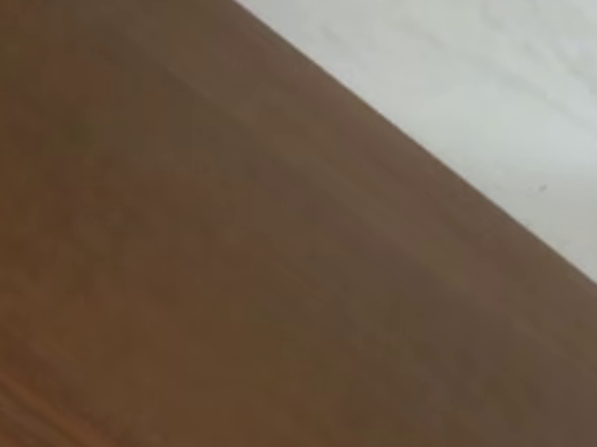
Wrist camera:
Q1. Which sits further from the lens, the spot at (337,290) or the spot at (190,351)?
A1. the spot at (337,290)

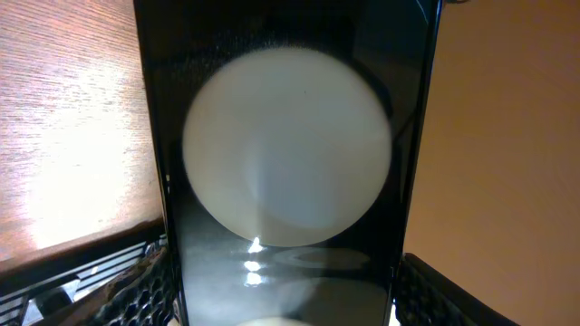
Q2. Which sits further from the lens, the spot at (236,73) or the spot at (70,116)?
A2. the spot at (70,116)

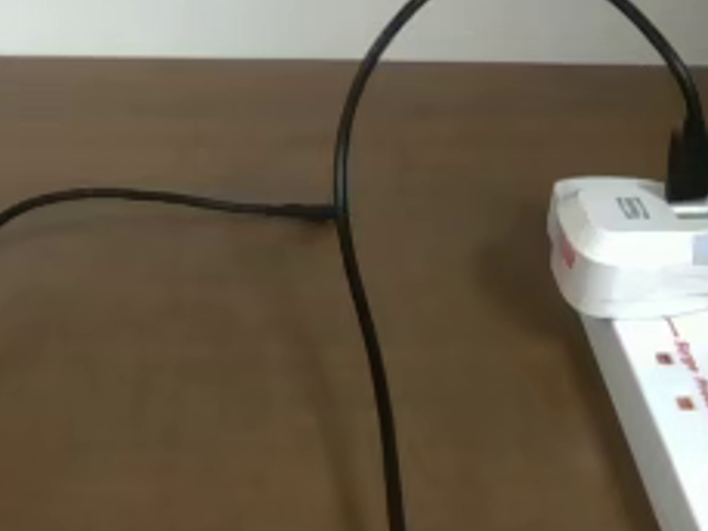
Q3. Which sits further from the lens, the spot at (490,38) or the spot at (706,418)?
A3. the spot at (490,38)

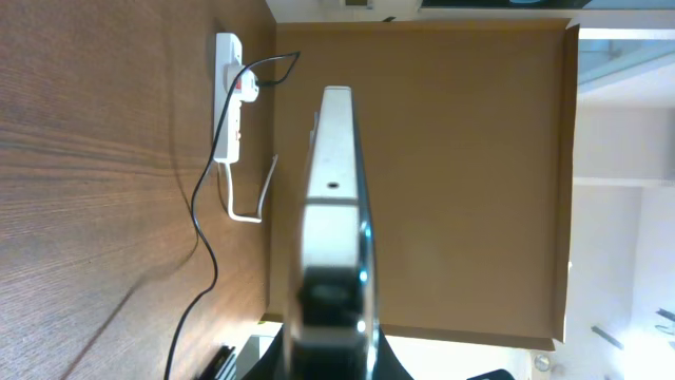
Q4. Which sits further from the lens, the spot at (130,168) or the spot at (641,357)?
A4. the spot at (641,357)

